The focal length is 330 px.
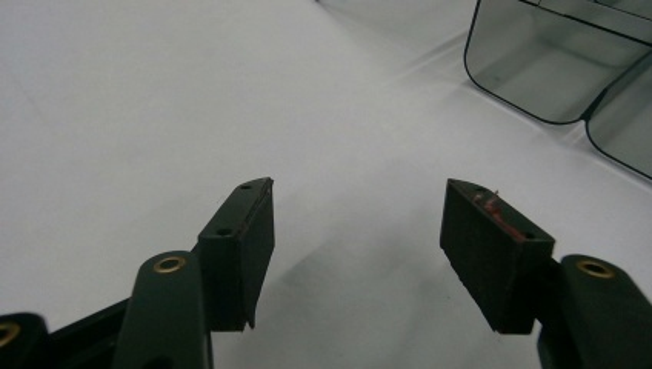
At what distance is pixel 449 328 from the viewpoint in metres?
0.102

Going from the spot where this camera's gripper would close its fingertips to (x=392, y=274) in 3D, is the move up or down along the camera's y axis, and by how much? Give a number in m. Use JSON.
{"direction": "down", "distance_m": 0.024}

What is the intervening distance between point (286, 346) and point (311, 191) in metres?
0.058

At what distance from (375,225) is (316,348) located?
4.7 centimetres

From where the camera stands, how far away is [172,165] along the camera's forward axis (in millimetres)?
146

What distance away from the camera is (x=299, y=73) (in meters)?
0.182

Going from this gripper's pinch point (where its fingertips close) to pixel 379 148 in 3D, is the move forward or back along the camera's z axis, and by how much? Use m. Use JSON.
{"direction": "forward", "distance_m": 0.034}

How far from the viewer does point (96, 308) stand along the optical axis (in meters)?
0.110

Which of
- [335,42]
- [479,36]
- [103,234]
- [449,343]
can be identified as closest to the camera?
[449,343]

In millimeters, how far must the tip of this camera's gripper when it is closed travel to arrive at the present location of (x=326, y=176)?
30

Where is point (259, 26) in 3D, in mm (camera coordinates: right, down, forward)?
(-42, -101, 213)

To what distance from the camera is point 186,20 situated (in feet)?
0.729

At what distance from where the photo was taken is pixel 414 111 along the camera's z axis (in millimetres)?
160

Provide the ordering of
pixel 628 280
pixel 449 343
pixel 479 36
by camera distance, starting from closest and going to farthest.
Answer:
pixel 628 280 → pixel 449 343 → pixel 479 36

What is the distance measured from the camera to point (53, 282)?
0.381ft

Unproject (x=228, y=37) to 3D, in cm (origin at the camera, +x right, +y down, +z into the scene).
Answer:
(-6.0, -9.2, 20.8)

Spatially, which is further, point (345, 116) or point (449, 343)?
point (345, 116)

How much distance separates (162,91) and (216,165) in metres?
0.066

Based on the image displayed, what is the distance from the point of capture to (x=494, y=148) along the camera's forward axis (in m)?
0.144

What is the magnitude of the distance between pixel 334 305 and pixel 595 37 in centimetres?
13.0

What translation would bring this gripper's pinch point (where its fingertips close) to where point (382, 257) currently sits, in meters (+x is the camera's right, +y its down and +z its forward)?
(0.009, 0.019, 0.004)

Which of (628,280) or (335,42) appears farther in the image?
(335,42)

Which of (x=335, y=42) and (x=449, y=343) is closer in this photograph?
(x=449, y=343)

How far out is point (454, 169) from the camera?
0.138 metres

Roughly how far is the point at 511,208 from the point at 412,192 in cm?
5.6

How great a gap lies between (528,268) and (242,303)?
0.058m

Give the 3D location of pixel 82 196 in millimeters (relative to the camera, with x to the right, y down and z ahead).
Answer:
(-101, 5, 138)
